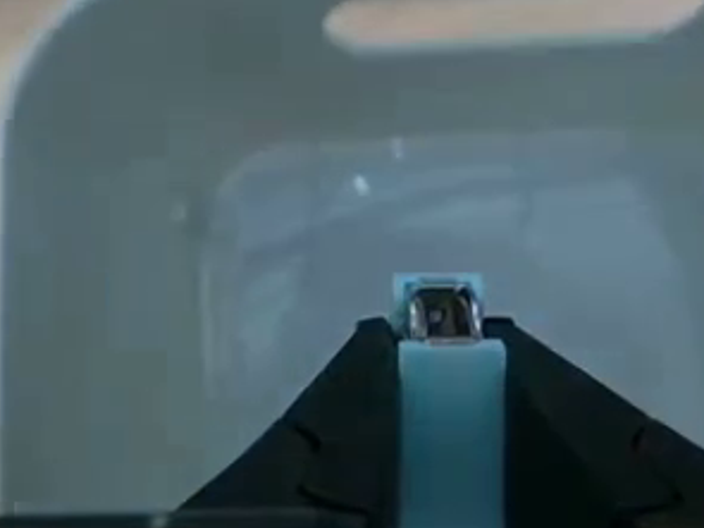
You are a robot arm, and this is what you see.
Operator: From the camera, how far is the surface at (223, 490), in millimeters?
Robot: It's roughly 63 mm from the lens.
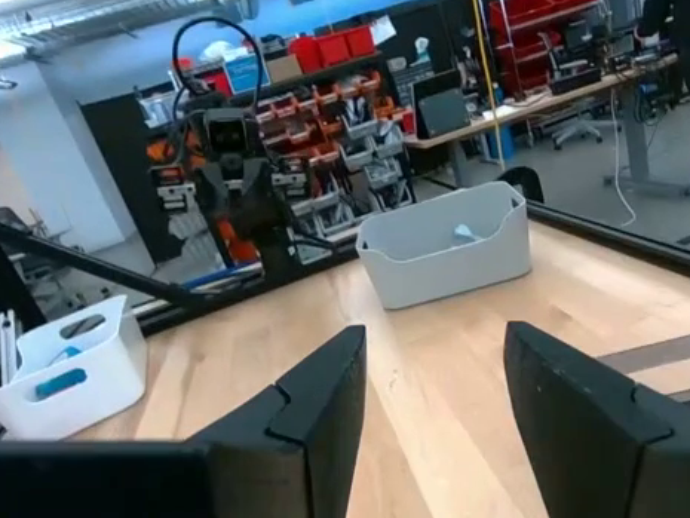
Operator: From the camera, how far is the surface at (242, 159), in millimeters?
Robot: It's roughly 581 mm from the lens.
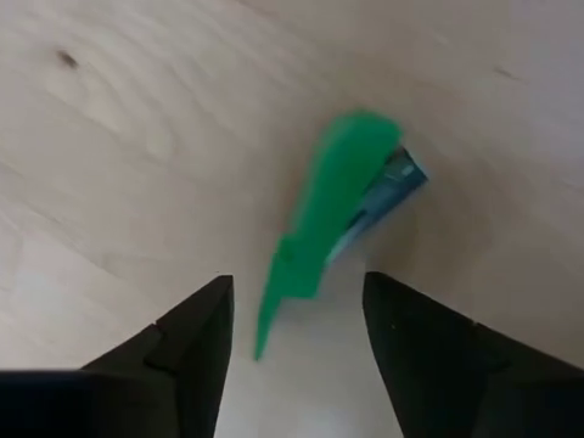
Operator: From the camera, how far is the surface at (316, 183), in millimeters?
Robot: It's roughly 103 mm from the lens.
